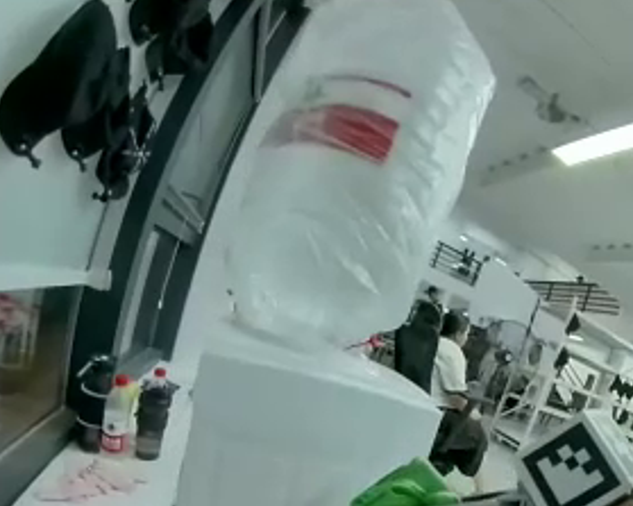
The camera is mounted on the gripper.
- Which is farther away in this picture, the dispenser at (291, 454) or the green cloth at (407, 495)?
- The dispenser.
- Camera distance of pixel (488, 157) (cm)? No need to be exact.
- About 331 cm.
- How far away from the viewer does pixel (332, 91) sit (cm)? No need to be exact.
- About 41 cm.
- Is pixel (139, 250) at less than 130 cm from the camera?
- Yes.
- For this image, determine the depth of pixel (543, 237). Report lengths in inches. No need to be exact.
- About 163 in.
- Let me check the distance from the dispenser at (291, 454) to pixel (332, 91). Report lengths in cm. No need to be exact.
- About 40 cm.
